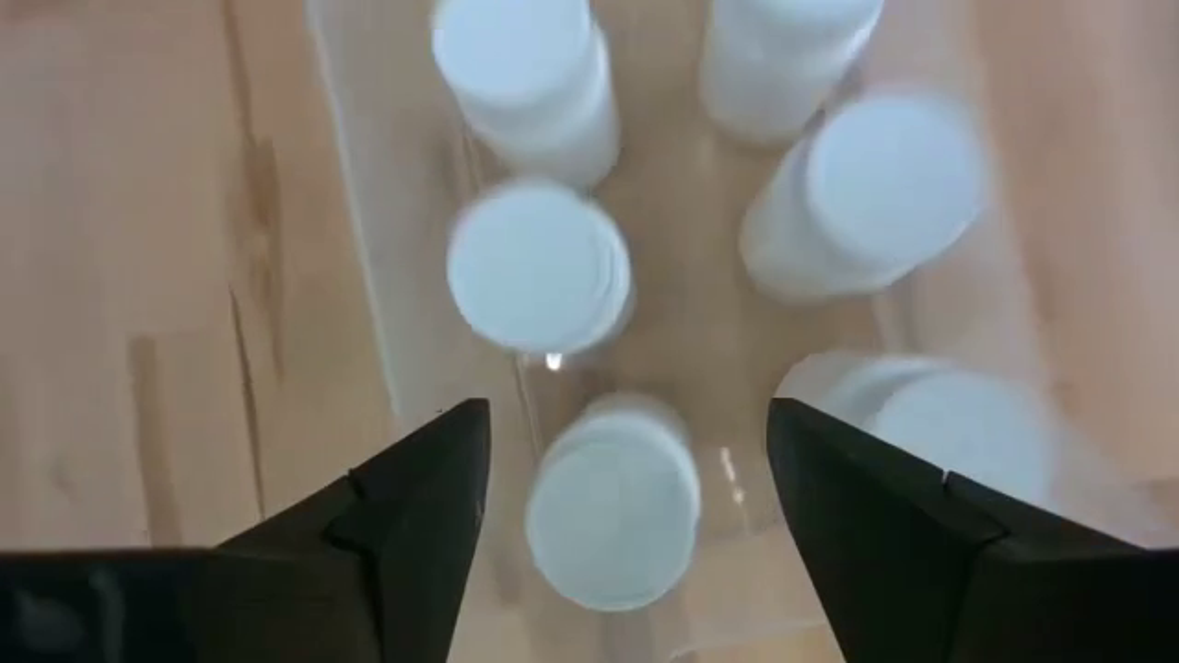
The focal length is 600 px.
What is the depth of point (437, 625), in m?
0.080
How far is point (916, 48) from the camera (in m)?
0.193
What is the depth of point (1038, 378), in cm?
18.4
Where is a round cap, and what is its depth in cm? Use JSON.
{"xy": [894, 175], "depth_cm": 12.2}
